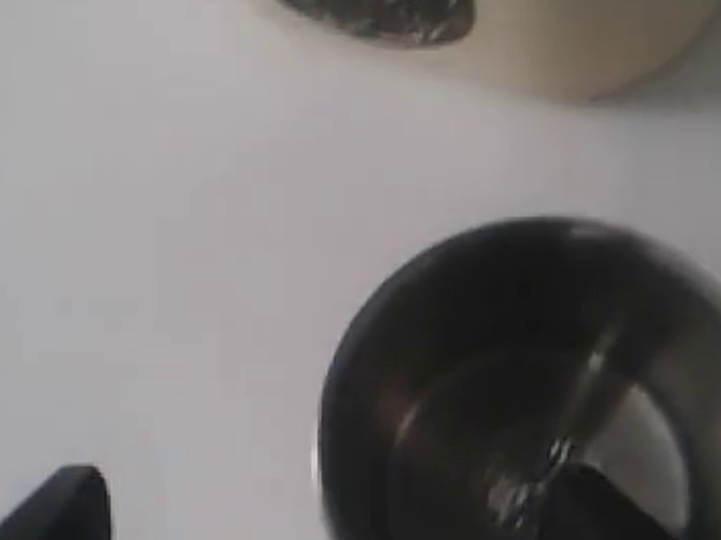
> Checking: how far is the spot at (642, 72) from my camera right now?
0.286m
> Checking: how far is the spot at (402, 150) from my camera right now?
0.303m
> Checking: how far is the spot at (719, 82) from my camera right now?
0.293m
